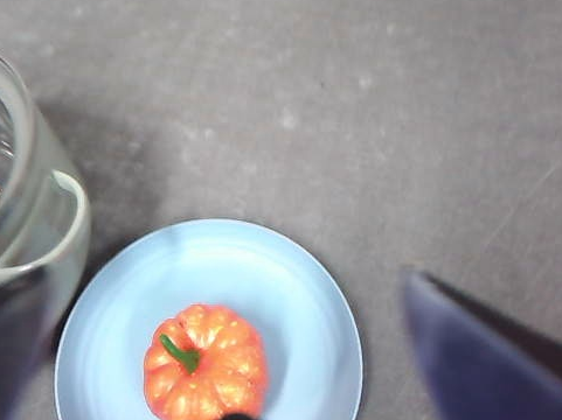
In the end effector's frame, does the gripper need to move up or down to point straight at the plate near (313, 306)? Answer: down
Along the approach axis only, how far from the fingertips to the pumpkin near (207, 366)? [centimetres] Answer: 13
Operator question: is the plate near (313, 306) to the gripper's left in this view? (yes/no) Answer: no
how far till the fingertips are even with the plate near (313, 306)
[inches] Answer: 8
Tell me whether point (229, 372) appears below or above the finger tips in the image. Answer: below
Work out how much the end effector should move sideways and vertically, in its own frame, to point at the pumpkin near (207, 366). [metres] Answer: 0.01 to the left, then 0.14 down
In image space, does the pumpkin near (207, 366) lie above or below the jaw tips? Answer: below
